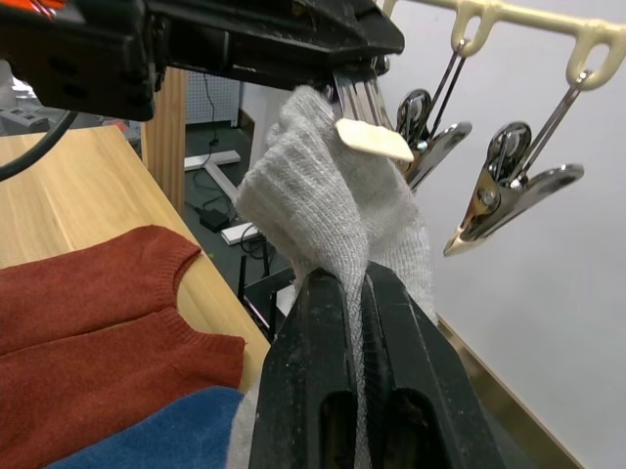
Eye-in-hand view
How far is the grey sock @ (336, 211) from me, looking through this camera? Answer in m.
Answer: 0.090m.
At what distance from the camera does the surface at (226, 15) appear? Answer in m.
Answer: 0.095m.
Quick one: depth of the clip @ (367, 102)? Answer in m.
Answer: 0.115m.
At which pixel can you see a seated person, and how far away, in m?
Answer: Seated person not found.
